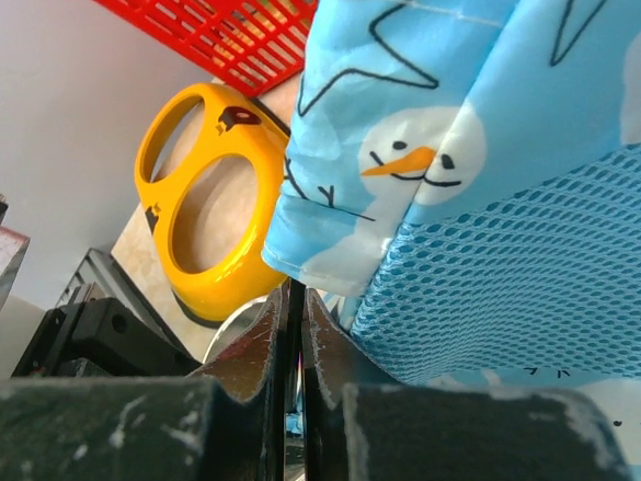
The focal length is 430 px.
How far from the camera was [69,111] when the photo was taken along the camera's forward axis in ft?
1.827

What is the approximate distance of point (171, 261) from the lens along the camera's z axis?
0.429 metres

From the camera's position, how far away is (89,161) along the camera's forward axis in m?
0.596

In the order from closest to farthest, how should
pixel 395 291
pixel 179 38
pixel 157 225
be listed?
1. pixel 395 291
2. pixel 179 38
3. pixel 157 225

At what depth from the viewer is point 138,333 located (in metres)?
0.170

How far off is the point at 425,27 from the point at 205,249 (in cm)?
42.6

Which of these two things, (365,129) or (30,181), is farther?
(30,181)

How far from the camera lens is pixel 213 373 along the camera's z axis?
78mm

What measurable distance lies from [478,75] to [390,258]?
0.049 m

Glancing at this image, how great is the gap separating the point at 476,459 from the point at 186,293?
1.312ft

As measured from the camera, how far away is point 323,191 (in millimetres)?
101

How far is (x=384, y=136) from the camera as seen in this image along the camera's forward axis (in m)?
0.091

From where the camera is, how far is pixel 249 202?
1.511ft

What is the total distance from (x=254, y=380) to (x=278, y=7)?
0.408 m

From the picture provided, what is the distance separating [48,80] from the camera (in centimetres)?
52.9

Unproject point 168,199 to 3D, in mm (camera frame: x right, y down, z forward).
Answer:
(-171, -46, 477)

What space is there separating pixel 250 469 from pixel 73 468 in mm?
24

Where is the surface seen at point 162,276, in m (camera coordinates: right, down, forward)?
(-0.187, 0.043, 0.503)

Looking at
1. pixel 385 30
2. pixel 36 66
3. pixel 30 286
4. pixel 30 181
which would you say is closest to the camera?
pixel 385 30

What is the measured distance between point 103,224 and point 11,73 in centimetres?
22.9

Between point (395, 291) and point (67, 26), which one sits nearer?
point (395, 291)

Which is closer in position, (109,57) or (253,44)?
(253,44)

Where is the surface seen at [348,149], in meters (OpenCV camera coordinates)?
(0.006, -0.020, 0.093)
